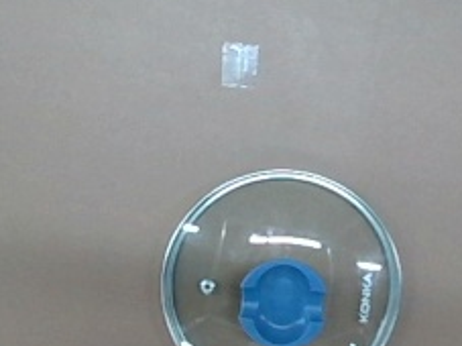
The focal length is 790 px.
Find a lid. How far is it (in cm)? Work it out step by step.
Position in the image: (281, 275)
Edges: (163, 287), (399, 287)
Span in the image = 399 - 163 = 236 px
Physical span ≈ 17.1 cm
Depth = focal length · physical span / span in the image = 790 · 17.1 / 236 = 57.2 cm
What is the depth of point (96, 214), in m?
0.566
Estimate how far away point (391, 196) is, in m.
0.566
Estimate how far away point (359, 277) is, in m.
0.572
